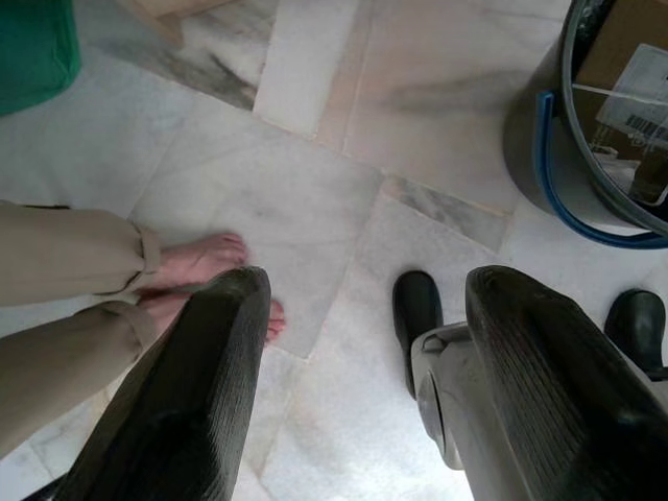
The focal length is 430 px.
Query: distance camera the spot at pixel (237, 92)
(Unit: millimetres) Write numbers in words.
Result: six hundred sixty-two millimetres
Query: Going by depth from the camera, is the spot at pixel (562, 351) the nearer one relative to the spot at pixel (157, 247)? True or false?
Result: true
Query: Does the spot at pixel (249, 46) lie farther from the camera than the spot at pixel (125, 241)? True or false?
Result: true
